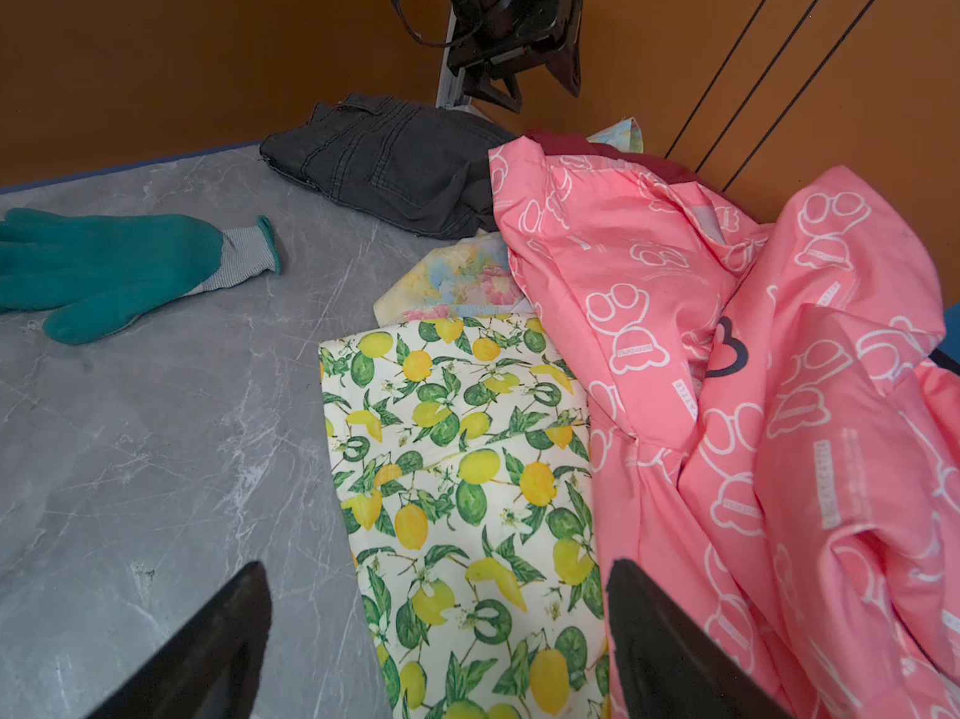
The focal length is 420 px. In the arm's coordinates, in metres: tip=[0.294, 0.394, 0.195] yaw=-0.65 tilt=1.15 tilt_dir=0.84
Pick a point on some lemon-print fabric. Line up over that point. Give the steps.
Lemon-print fabric: at (469, 463)
Going straight down, the gripper lands at: (376, 653)
Error right in the image ≈ 0.045 m
Error up in the image ≈ 0.084 m
Image right, in the arm's axes = (cos(yaw), sin(yaw)) = (cos(-0.65), sin(-0.65)) = (0.796, -0.605)
Image up, in the arm's axes = (-sin(yaw), cos(yaw)) = (0.605, 0.796)
Move = error right × image right + error up × image up = 0.045 × (0.796, -0.605) + 0.084 × (0.605, 0.796) = (0.087, 0.040) m
New position = tip + move = (0.294, 0.394) + (0.087, 0.040) = (0.381, 0.434) m
Distance to move = √(0.087² + 0.040²) = 0.096 m
Already lined up (within 0.02 m)? 0.096 ≥ 0.02, so no
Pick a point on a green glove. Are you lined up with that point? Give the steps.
Green glove: at (92, 270)
Going straight down, the gripper lands at: (376, 653)
Error right in the image ≈ -0.233 m
Error up in the image ≈ 0.222 m
Image right, in the arm's axes = (cos(yaw), sin(yaw)) = (cos(-0.65), sin(-0.65)) = (0.796, -0.605)
Image up, in the arm's axes = (-sin(yaw), cos(yaw)) = (0.605, 0.796)
Move = error right × image right + error up × image up = -0.233 × (0.796, -0.605) + 0.222 × (0.605, 0.796) = (-0.051, 0.318) m
New position = tip + move = (0.294, 0.394) + (-0.051, 0.318) = (0.243, 0.712) m
Distance to move = √((-0.051)² + 0.318²) = 0.322 m
Lined up (within 0.02 m)? 0.322 ≥ 0.02, so no
